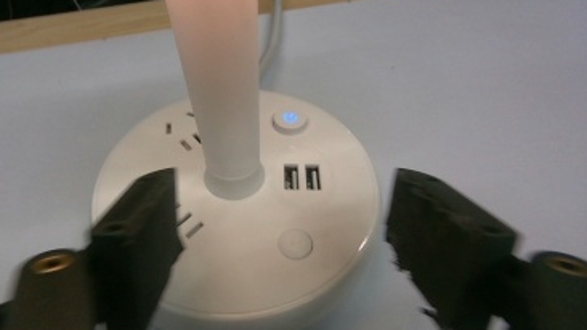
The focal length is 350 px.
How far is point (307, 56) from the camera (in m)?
0.246
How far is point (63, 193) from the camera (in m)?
0.178
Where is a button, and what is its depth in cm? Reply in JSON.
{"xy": [295, 241], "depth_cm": 12.5}
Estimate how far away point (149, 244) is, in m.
0.076
